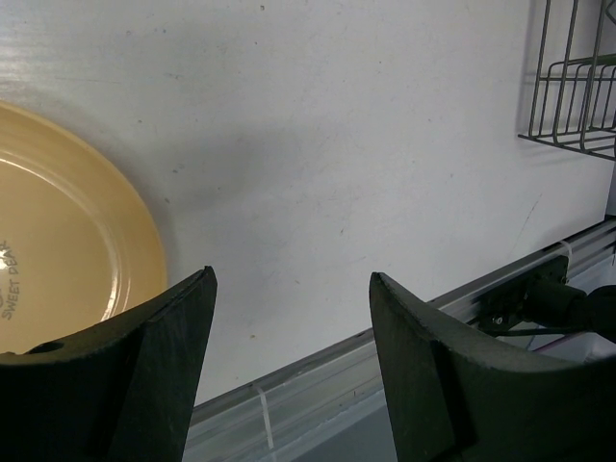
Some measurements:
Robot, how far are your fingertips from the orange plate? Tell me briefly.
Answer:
Close to 154 mm.
